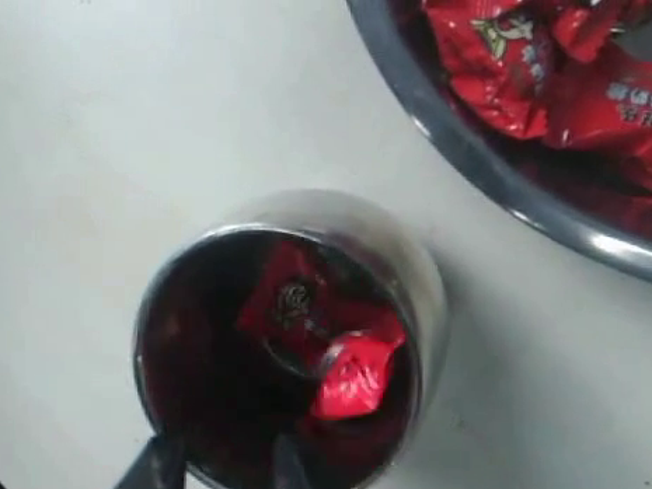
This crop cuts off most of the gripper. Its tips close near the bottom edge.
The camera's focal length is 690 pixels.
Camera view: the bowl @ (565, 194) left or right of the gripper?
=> Right
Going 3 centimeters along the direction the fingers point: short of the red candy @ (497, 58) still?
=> Yes
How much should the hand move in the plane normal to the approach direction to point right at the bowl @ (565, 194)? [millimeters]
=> Right 82 millimeters and up 38 millimeters
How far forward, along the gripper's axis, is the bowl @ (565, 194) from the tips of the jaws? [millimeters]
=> 65 millimeters
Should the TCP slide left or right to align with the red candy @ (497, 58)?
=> Right
